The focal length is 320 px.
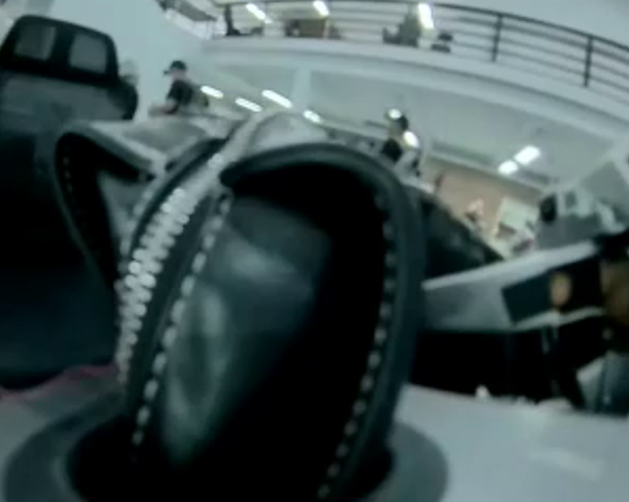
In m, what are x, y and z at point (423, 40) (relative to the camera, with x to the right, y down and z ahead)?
(1.850, -3.097, 4.345)

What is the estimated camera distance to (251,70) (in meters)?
4.98

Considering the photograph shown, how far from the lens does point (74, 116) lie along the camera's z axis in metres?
0.67

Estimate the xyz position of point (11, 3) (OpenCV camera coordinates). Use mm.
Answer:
(-2352, -2042, 1311)

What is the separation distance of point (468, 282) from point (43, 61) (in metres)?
1.02

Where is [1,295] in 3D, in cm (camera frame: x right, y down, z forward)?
(-68.6, 13.1, 49.4)

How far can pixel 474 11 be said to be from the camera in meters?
3.87

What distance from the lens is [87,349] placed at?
516 millimetres

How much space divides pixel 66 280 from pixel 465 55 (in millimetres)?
5271

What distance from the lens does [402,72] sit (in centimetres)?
430.4

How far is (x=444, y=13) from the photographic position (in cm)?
411.4

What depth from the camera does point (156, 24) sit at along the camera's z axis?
293.8 centimetres

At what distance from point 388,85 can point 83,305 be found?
5.03m

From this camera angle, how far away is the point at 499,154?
16.444ft

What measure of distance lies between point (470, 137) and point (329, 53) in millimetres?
2589

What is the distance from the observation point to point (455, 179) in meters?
5.46
